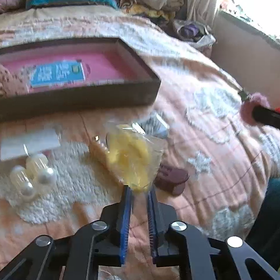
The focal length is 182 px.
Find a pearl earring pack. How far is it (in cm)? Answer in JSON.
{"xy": [31, 175], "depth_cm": 14.5}
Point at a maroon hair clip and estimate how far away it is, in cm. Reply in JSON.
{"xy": [171, 177], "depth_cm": 19.4}
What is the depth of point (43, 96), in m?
0.191
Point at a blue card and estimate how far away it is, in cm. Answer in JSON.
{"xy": [56, 73], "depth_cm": 27.7}
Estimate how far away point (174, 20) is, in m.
1.382
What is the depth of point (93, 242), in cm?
6.5
